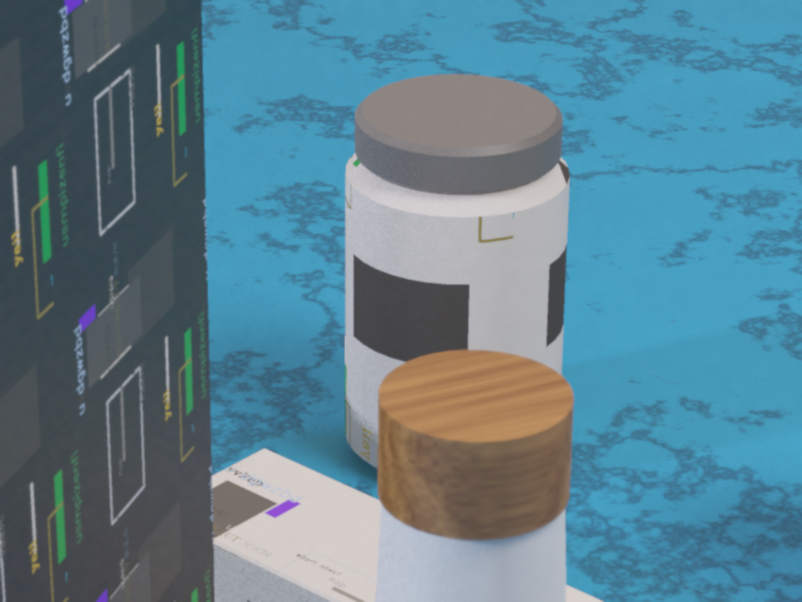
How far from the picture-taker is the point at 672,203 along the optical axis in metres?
1.057

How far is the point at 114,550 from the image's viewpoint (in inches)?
21.85

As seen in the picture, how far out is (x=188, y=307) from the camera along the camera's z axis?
0.574 m

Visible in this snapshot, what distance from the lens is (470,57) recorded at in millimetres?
1193

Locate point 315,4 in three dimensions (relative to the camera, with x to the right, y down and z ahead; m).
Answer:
(-0.039, -0.134, 1.250)

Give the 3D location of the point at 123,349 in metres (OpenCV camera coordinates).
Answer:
(-0.054, 0.009, 0.543)

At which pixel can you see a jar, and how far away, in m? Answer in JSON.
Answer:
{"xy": [451, 232], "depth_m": 0.814}

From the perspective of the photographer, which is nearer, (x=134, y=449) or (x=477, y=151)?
(x=134, y=449)

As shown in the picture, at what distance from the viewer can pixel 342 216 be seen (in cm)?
104.3

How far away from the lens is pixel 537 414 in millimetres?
419

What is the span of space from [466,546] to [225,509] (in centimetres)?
35.4

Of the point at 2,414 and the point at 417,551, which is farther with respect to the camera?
the point at 2,414

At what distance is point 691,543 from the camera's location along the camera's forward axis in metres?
0.832

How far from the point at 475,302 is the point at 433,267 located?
1.7cm

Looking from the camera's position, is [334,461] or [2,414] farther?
[334,461]

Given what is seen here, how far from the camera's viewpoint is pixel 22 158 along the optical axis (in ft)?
1.593

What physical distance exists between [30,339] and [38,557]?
45mm

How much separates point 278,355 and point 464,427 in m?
0.527
